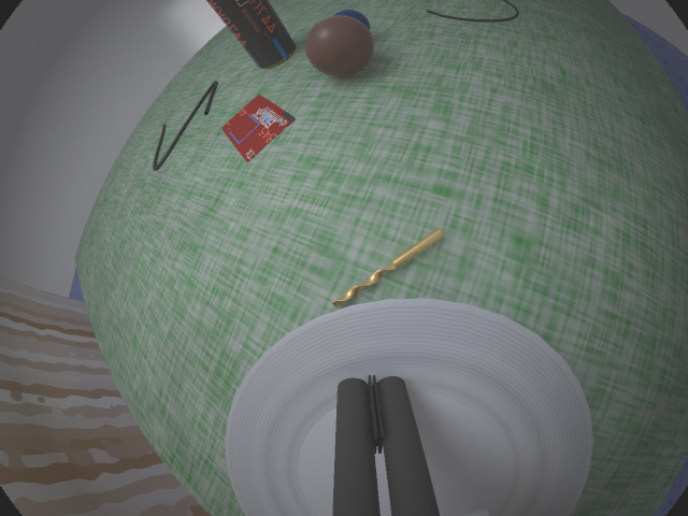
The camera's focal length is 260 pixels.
1. Is the drill bit still farther away than 6 cm along the line the tool tip is pointing?
a: Yes
b: No
b: No
2. Which horizontal and vertical shift centers the end effector on the can?
a: 10.3 cm right, then 26.2 cm up
b: 10.3 cm left, then 26.2 cm up
c: 10.3 cm left, then 26.2 cm down
d: 10.3 cm right, then 26.2 cm down
b: 10.3 cm left, then 26.2 cm up
3. In the wrist cam view, is the plate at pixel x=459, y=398 up or down from where the gripper points, and by how much?
0.4 cm down
